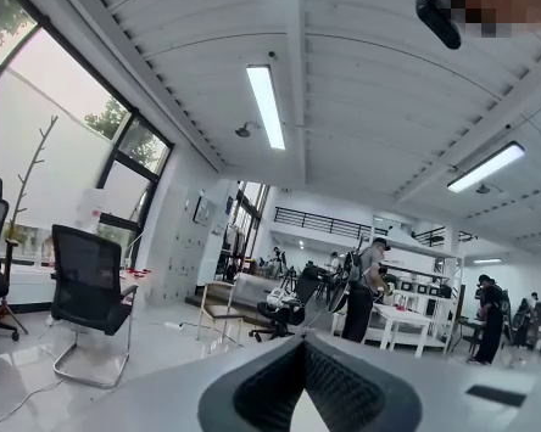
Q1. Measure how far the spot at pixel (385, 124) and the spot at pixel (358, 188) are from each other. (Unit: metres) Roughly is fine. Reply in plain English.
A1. distance from the spot at pixel (385, 124) to the spot at pixel (358, 188) is roughly 1.7 metres

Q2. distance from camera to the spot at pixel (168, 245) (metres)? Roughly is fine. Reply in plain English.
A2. The camera's distance to the spot at pixel (168, 245) comes out to 2.6 metres.

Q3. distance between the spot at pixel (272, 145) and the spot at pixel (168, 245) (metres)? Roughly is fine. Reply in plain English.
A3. In the real scene, the spot at pixel (272, 145) and the spot at pixel (168, 245) are separated by 2.0 metres, point to point.

